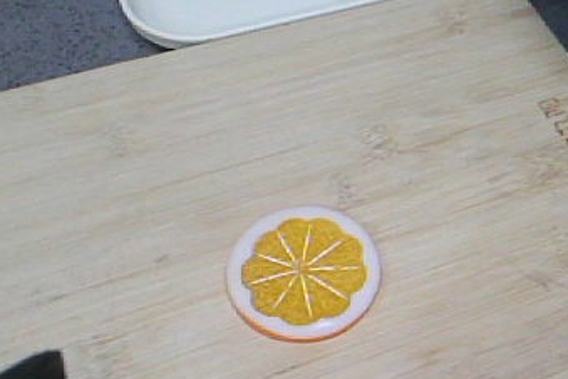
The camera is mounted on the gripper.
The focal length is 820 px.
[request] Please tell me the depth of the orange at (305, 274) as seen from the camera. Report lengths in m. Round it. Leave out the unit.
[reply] 0.31
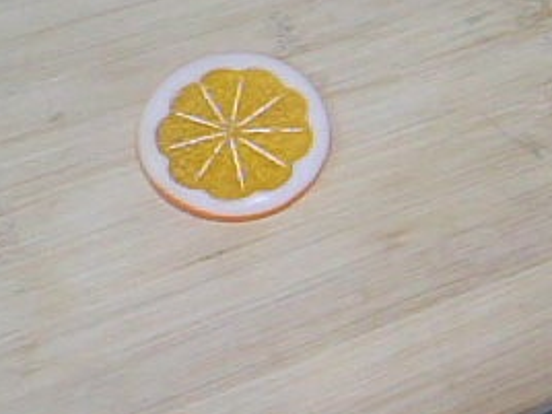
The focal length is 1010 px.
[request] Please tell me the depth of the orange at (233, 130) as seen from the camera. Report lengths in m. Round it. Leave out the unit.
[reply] 0.30
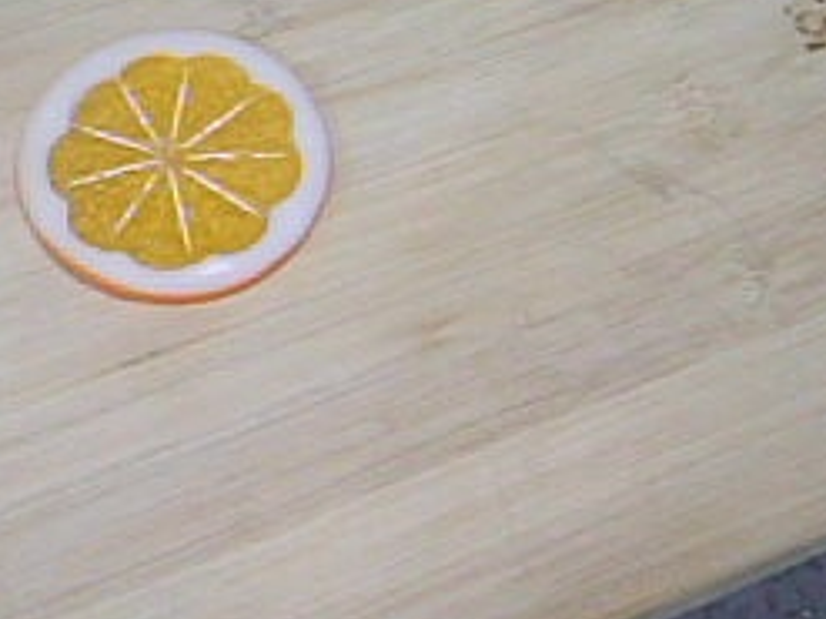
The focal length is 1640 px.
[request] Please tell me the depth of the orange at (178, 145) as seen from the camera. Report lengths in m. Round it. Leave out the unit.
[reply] 0.30
